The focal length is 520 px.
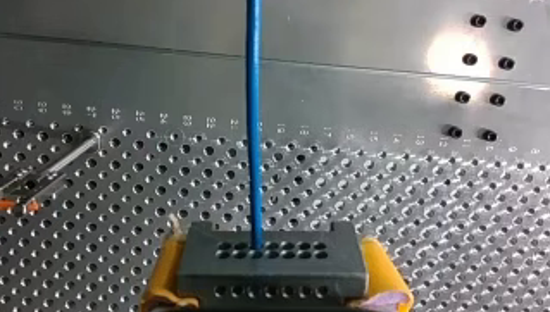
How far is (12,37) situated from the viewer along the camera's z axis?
420 millimetres

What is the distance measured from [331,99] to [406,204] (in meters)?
0.117

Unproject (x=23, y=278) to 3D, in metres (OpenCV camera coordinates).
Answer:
(-0.232, 0.113, 0.471)

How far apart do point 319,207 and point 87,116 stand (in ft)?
0.705

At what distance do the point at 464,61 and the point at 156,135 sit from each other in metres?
0.262

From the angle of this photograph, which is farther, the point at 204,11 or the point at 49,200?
the point at 49,200

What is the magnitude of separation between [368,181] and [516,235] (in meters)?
0.147

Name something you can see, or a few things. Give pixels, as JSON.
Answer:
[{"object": "connector", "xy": [273, 262]}, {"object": "blue cable", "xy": [254, 95]}]

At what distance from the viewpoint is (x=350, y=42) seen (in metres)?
0.426

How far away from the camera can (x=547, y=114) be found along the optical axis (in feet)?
1.463

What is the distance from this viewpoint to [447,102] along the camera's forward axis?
441 mm

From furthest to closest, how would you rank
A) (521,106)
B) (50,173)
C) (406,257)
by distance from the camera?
1. (406,257)
2. (521,106)
3. (50,173)

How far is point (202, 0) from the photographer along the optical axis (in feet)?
1.359

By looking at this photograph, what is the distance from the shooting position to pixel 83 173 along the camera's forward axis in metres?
0.448

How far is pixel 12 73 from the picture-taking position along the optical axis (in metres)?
0.424

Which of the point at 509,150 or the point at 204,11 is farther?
the point at 509,150

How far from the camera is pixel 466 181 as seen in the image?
46.0cm

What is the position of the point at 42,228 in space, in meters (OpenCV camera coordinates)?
(-0.208, 0.065, 0.458)
